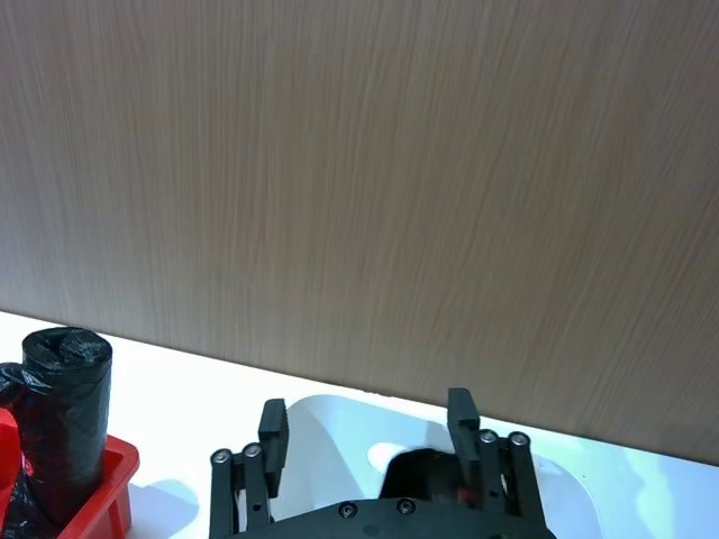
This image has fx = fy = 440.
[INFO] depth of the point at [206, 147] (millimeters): 385
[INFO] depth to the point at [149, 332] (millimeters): 489
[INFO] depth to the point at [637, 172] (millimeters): 337
